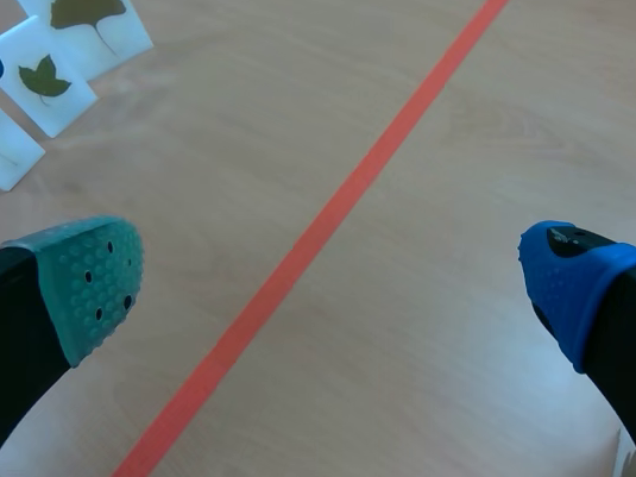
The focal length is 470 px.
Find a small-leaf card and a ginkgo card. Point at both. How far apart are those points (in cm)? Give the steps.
Small-leaf card: pixel (43, 77), depth ≈ 42.9 cm
Ginkgo card: pixel (89, 4), depth ≈ 44.7 cm
Gap across the image ≈ 8.4 cm
Depth gap = 44.7 - 42.9 = 1.8 cm
Distance = sqrt(gap across the image^2 + depth gap^2) = sqrt(8.4^2 + 1.8^2) = 8.6 cm
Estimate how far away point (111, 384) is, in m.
0.31
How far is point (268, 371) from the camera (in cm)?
30.9
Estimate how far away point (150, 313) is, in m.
0.34
